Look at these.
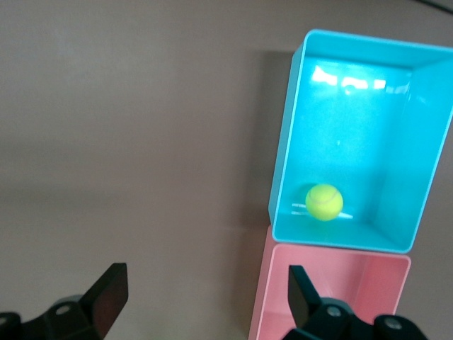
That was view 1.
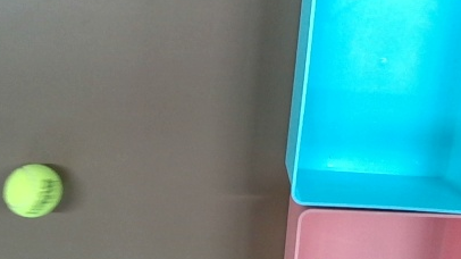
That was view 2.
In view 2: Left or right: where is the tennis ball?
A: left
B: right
A
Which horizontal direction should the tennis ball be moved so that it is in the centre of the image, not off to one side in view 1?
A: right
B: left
B
